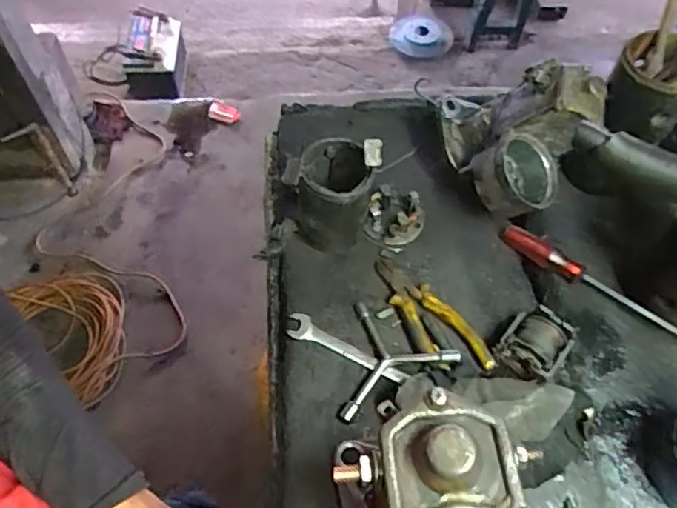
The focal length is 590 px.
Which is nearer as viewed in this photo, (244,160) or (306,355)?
(306,355)

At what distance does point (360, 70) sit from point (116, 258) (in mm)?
1247

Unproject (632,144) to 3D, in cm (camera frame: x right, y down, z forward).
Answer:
(20.9, -7.8, 42.0)

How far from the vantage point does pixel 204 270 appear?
5.239 ft

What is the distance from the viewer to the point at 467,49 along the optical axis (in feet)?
8.27

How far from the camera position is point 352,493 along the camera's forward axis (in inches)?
15.94

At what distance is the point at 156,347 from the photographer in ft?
4.83

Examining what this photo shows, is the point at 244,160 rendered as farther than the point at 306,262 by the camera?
Yes

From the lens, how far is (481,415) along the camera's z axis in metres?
0.30

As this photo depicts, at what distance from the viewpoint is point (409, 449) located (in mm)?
296

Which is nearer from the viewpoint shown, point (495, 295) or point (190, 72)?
point (495, 295)

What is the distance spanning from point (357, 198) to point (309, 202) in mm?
57

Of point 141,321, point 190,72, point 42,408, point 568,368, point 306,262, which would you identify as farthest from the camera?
point 190,72

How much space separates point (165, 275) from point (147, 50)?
3.399ft

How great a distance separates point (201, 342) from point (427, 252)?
940 millimetres

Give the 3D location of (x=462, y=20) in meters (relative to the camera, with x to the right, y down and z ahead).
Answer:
(0.546, -1.029, 2.602)

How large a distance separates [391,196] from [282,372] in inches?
9.49

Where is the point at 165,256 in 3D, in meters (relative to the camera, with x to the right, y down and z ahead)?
(-0.481, 0.007, 1.644)

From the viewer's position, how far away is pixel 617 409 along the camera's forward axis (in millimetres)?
568

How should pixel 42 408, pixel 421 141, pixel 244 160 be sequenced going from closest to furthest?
pixel 42 408 < pixel 421 141 < pixel 244 160

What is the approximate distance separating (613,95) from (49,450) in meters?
0.58

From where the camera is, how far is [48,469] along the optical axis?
0.38 metres

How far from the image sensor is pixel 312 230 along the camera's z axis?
25.33 inches
